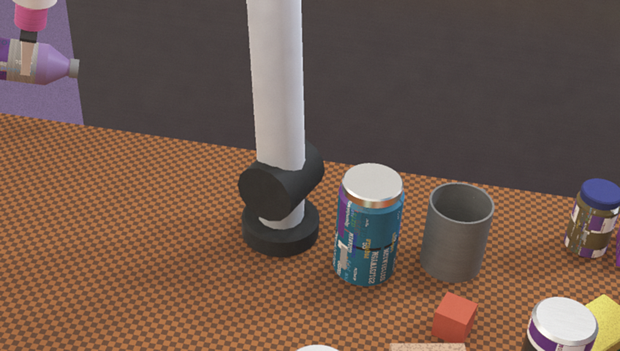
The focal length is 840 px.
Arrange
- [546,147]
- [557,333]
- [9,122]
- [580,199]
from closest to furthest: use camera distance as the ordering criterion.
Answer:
[557,333] < [580,199] < [9,122] < [546,147]

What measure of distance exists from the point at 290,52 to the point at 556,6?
26.53 inches

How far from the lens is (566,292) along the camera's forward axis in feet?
3.729

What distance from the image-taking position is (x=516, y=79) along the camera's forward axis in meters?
1.576

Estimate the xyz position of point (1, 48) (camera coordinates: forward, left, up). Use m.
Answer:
(1.260, 0.463, 0.190)

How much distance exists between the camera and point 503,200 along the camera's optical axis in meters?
1.287

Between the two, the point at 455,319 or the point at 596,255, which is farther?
the point at 596,255

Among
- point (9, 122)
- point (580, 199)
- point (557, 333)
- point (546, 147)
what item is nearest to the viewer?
point (557, 333)

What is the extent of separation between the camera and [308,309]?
3.576 feet

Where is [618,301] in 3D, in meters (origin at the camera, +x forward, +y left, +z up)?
(1.127, -0.413, -0.169)

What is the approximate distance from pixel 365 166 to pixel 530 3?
1.915ft

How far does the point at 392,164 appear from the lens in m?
1.747

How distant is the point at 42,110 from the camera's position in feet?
8.487

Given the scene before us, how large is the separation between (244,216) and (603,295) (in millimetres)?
491

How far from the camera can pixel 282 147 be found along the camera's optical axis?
3.532 feet

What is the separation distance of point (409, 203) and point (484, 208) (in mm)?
158

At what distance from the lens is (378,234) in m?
1.065

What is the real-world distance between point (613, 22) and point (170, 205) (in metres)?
0.835

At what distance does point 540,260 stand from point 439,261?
16.2cm

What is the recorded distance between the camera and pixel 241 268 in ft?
3.754

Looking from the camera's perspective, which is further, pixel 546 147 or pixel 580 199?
pixel 546 147

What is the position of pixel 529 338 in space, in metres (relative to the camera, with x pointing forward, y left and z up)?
(0.960, -0.251, -0.187)
